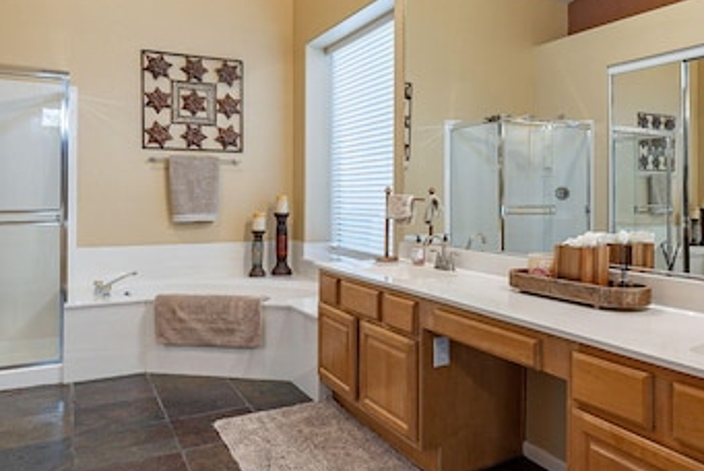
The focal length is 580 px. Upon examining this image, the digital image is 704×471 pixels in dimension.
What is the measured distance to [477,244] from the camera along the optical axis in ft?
8.78

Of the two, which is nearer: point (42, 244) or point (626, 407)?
point (626, 407)

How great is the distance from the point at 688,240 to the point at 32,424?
3.00 m

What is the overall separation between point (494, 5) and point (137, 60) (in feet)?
8.93

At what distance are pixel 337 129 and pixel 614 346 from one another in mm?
3349

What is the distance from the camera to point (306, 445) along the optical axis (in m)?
2.64

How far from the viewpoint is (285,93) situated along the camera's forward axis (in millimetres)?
4645

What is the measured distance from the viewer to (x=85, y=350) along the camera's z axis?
12.1 ft

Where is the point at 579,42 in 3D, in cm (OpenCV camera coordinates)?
(86, -73, 205)

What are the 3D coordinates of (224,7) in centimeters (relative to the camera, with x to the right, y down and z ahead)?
(-94, -173, 442)

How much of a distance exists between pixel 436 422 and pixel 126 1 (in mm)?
3552

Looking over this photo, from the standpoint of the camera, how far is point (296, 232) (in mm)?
4684

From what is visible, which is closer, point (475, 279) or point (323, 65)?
point (475, 279)

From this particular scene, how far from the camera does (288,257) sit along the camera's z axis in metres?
4.65

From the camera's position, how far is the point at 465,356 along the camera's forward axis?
2.28 metres

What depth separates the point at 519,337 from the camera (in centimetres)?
167

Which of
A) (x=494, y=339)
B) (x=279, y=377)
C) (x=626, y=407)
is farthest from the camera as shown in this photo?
(x=279, y=377)

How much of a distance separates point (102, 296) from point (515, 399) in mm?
2661

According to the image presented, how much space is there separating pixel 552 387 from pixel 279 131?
10.1ft

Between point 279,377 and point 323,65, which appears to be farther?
point 323,65

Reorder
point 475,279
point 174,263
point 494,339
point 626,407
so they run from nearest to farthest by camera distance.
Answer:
point 626,407
point 494,339
point 475,279
point 174,263

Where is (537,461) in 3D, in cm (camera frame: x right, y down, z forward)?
(78, 93, 237)

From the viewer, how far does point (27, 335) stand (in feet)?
12.9
